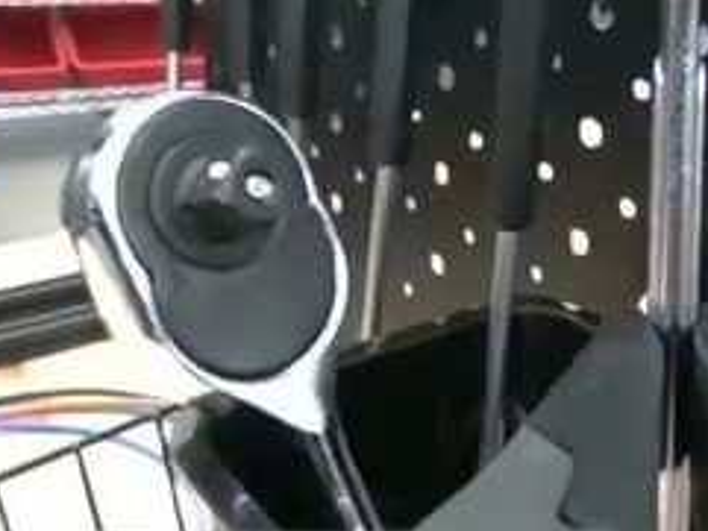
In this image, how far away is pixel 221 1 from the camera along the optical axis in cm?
26.4

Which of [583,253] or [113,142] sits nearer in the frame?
[113,142]

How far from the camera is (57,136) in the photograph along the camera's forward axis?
12.179 ft

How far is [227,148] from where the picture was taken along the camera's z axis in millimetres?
152

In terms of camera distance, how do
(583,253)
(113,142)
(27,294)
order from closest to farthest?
1. (113,142)
2. (583,253)
3. (27,294)

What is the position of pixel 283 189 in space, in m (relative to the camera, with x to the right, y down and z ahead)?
(-0.010, -0.012, 0.156)

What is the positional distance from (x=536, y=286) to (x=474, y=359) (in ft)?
0.070

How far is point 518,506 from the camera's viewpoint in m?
0.062

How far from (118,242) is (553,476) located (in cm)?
9.5

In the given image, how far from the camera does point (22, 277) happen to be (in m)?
0.773

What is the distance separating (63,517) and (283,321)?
1.381 ft

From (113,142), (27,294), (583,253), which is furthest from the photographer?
(27,294)

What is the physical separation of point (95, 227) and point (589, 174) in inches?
3.62

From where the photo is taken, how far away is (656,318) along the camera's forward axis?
9.4 centimetres

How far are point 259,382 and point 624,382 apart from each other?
0.085m

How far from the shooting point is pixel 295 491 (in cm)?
16.8

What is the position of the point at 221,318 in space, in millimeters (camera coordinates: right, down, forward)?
(-19, 8, 152)

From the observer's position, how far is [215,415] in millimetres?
169

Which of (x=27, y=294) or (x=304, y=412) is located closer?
(x=304, y=412)

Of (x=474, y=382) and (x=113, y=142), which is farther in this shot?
(x=474, y=382)

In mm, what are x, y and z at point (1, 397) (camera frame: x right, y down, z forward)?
(-203, 76, 639)

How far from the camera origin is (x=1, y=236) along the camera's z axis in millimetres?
2967
